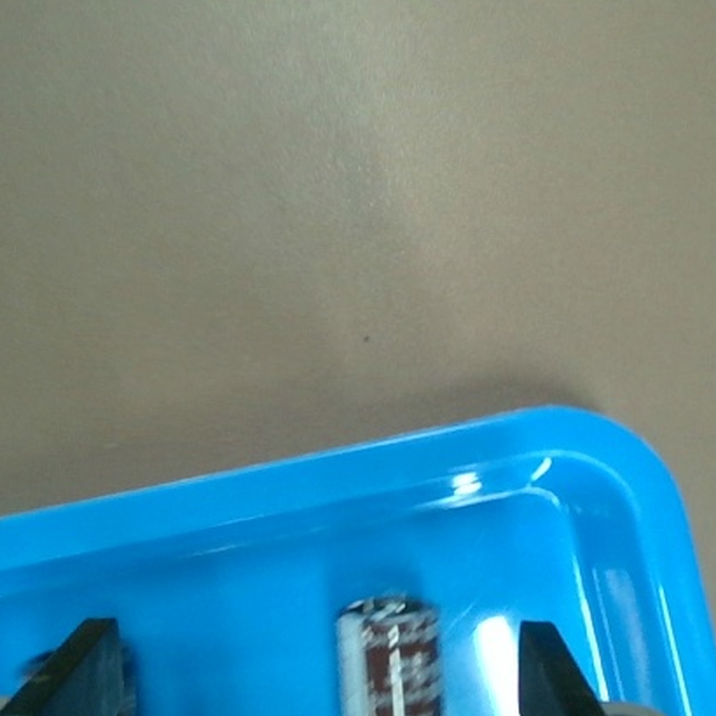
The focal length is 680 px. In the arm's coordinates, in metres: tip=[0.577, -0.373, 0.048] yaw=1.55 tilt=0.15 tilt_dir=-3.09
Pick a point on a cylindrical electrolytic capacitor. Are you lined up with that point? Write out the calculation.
Cylindrical electrolytic capacitor: pixel (393, 690)
Going straight down, the gripper lands at: (331, 609)
Error right in the picture ≈ 0.018 m
Error up in the picture ≈ -0.015 m
Picture right, in the arm's axes = (cos(yaw), sin(yaw)) = (cos(1.55), sin(1.55)) = (0.021, 1.000)
Picture up, in the arm's axes = (-sin(yaw), cos(yaw)) = (-1.000, 0.021)
Move = error right × picture right + error up × picture up = 0.018 × (0.021, 1.000) + (-0.015) × (-1.000, 0.021) = (0.015, 0.018) m
Target = tip + move = (0.577, -0.373) + (0.015, 0.018) = (0.592, -0.355) m
Length of the move = √(0.015² + 0.018²) = 0.023 m
Lined up (within 0.02 m)? 0.023 ≥ 0.02, so no
